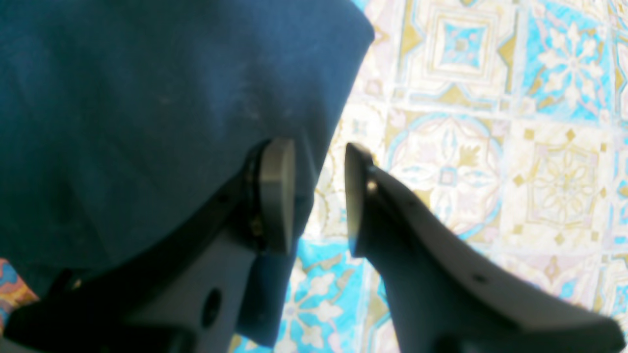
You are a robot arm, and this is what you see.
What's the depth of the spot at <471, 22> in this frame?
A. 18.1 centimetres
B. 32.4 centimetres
A
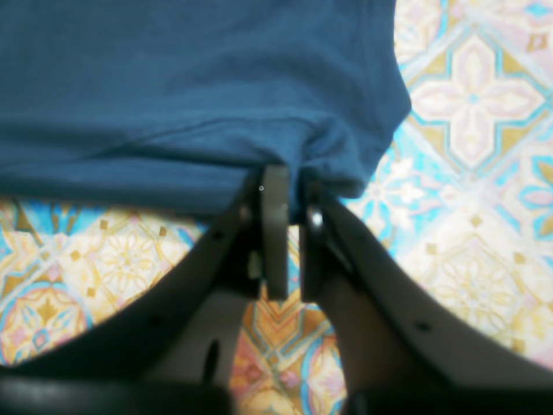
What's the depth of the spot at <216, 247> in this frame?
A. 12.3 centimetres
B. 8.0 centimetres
B
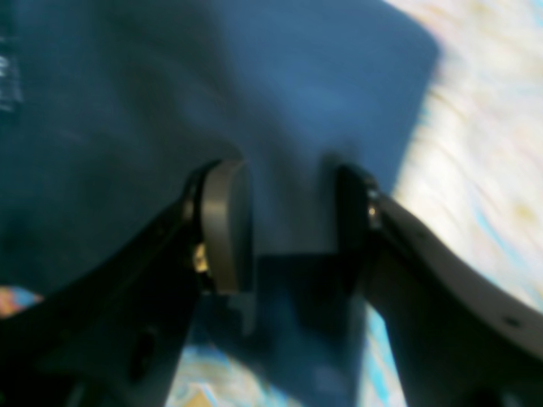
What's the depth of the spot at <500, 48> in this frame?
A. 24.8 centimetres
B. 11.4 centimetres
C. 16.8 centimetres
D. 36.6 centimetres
C
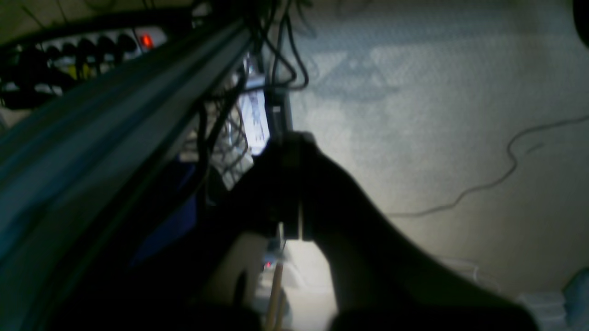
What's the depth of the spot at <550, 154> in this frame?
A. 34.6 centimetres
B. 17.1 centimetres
A
